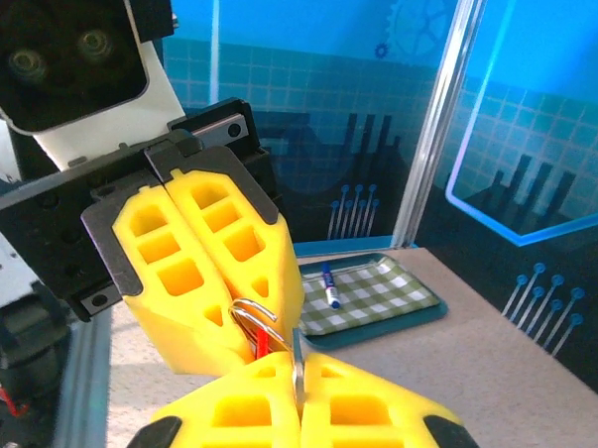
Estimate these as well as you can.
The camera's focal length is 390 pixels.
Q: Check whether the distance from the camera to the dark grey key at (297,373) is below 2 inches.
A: no
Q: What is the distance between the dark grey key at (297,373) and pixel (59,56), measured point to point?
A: Roughly 4 inches in a straight line.
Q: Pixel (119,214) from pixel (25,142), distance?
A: Roughly 6 inches.
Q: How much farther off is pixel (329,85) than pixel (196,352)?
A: Around 26 inches, I think.
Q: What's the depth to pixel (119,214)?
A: 5 inches.
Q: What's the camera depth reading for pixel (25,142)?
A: Approximately 8 inches.
